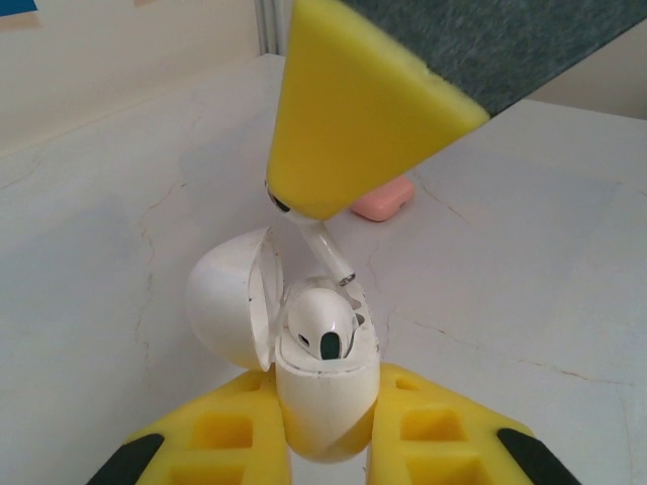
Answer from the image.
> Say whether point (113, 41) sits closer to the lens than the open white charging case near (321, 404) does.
no
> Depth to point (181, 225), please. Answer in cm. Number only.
34.7
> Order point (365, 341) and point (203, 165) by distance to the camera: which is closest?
point (365, 341)
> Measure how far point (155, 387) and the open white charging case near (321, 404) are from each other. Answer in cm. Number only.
19.7
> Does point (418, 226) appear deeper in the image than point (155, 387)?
yes
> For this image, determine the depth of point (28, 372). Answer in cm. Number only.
23.9
